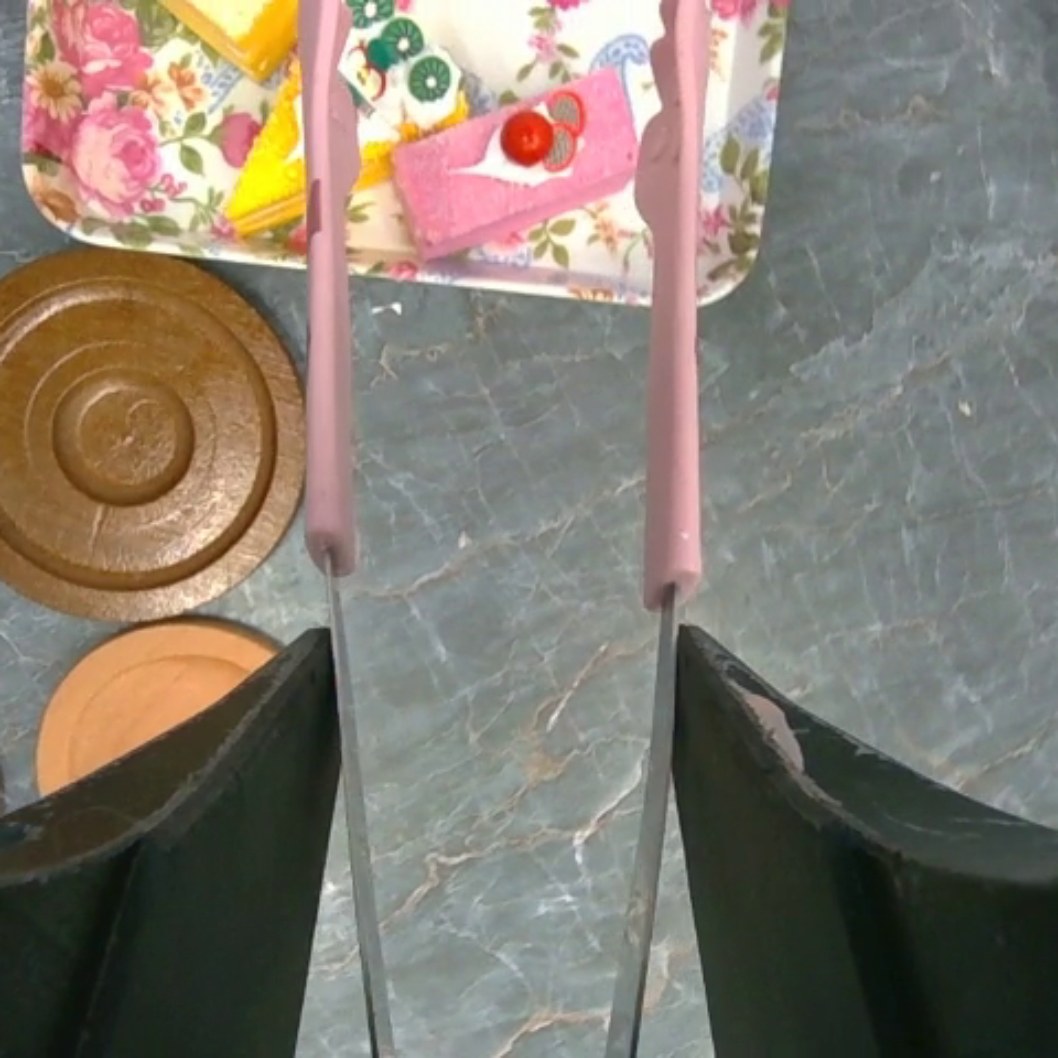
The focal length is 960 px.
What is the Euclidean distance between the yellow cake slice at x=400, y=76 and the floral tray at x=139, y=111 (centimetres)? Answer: The vector from the yellow cake slice at x=400, y=76 to the floral tray at x=139, y=111 has a length of 8.5 cm.
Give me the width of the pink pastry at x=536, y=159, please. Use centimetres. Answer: Side to side, the width of the pink pastry at x=536, y=159 is about 2.9 cm.
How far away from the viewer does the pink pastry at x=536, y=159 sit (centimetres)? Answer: The camera sees the pink pastry at x=536, y=159 at a depth of 24.7 cm.
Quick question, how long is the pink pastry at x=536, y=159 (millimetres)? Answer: Judging from the image, the pink pastry at x=536, y=159 is about 66 mm long.
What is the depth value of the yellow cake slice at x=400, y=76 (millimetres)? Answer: Looking through the camera, the yellow cake slice at x=400, y=76 is about 247 mm away.
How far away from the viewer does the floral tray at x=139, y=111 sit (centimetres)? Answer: Looking through the camera, the floral tray at x=139, y=111 is about 27.7 cm away.
